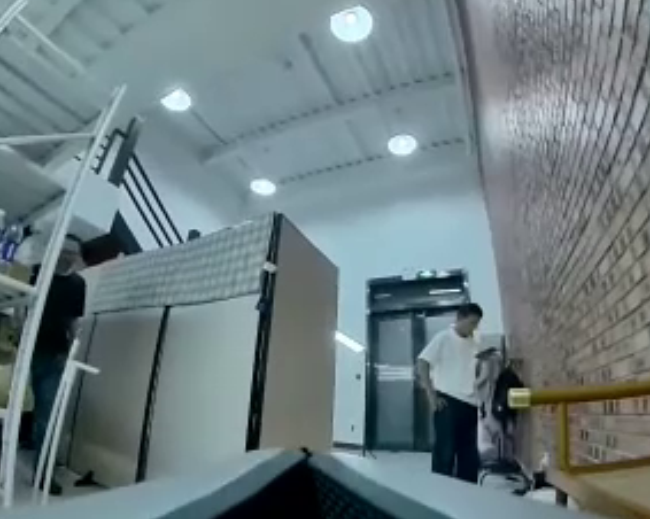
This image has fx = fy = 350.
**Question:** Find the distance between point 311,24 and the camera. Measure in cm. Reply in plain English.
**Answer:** About 160 cm.

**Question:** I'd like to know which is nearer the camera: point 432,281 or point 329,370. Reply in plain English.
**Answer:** I'd say point 329,370.

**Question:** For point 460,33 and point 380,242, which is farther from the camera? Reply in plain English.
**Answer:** The farther one is point 380,242.

